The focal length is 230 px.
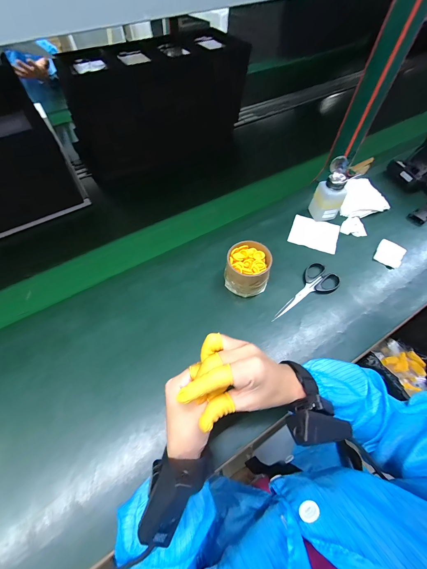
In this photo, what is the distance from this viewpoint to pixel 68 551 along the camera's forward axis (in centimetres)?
28.1

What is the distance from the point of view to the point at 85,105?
2.037 feet

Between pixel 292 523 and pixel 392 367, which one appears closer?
pixel 292 523

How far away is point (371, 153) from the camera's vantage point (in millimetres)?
619

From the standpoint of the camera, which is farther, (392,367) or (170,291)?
(392,367)

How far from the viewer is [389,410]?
29.2cm

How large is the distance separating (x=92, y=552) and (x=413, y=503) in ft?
1.171

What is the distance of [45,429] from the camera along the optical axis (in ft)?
1.126

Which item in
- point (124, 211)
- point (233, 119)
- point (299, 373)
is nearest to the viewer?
point (299, 373)

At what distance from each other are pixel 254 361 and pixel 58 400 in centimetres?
33.0

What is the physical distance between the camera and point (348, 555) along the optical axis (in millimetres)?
178

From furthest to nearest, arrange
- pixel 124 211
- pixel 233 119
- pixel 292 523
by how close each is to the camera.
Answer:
pixel 124 211 → pixel 233 119 → pixel 292 523

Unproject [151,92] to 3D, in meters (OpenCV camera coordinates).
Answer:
(-0.174, -0.538, 0.646)

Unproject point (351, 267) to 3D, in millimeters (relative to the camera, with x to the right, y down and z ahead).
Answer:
(285, -35, 477)

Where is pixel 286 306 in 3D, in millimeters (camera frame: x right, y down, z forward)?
(139, 43, 437)

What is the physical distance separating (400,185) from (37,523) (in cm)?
96.9

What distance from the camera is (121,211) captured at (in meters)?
0.793

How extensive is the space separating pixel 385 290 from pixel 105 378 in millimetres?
543

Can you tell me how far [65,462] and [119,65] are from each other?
86.5cm

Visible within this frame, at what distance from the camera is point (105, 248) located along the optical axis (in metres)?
0.563

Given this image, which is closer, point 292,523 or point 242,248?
point 292,523

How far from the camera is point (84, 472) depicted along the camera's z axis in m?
0.318

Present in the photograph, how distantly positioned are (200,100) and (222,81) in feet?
0.246
